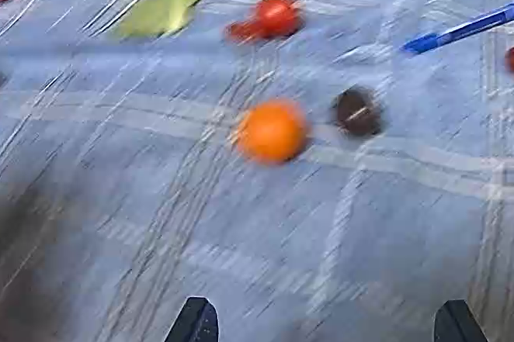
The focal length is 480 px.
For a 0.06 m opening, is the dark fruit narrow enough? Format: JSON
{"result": true}

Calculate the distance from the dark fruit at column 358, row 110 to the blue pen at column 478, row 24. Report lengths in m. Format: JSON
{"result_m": 0.127}

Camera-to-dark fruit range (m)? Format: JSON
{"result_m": 0.235}

